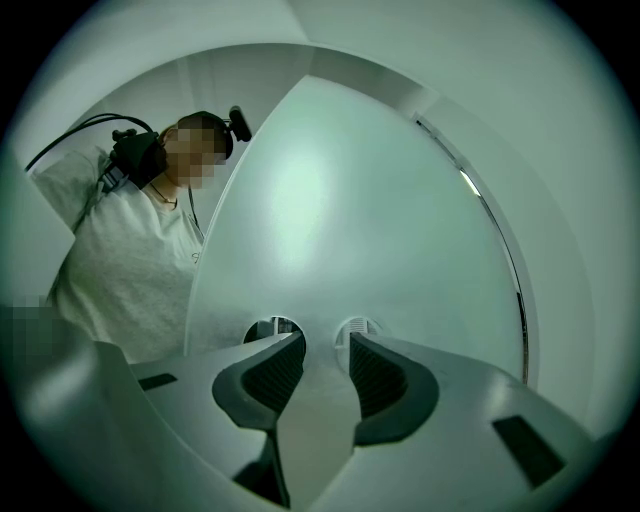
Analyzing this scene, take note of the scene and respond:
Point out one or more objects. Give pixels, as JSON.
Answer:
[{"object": "glass", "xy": [331, 230]}]

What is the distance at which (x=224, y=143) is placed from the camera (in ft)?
0.885
